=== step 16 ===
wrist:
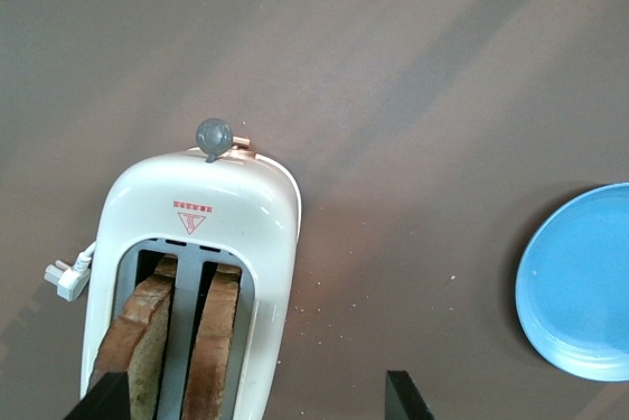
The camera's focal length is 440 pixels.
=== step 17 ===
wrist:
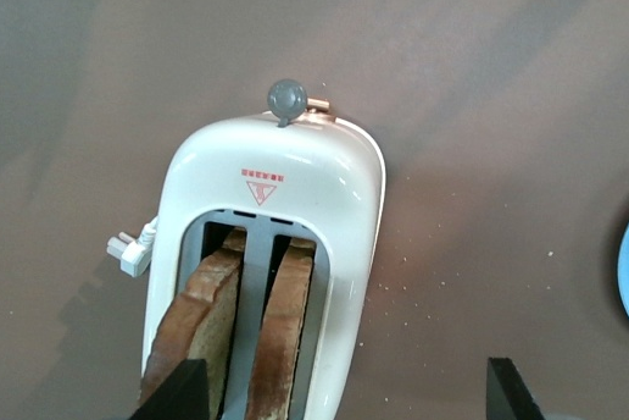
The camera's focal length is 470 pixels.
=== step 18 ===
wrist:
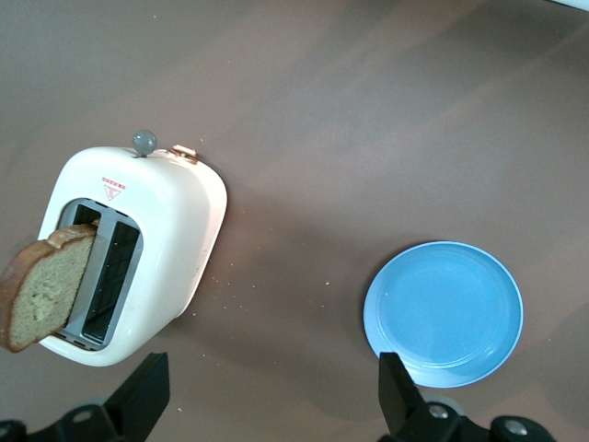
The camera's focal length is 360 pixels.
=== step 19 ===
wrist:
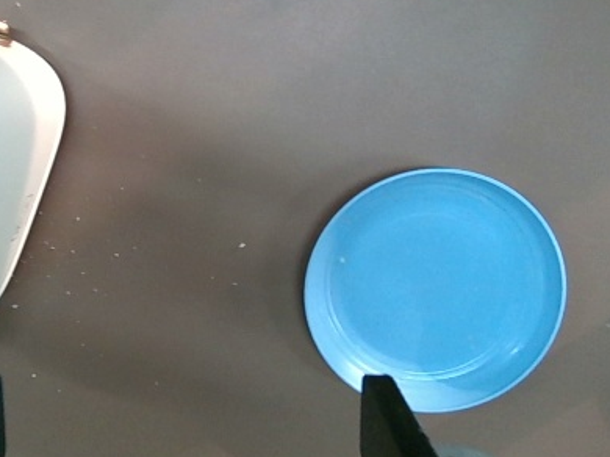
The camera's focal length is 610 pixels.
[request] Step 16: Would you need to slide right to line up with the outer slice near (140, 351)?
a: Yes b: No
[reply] b
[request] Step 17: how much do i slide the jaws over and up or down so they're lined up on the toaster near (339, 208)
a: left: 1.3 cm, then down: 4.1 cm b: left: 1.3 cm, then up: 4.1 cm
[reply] b
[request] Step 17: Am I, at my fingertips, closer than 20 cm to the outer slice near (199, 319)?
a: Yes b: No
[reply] a
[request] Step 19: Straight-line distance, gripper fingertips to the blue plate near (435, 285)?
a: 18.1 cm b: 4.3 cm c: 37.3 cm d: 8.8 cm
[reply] c
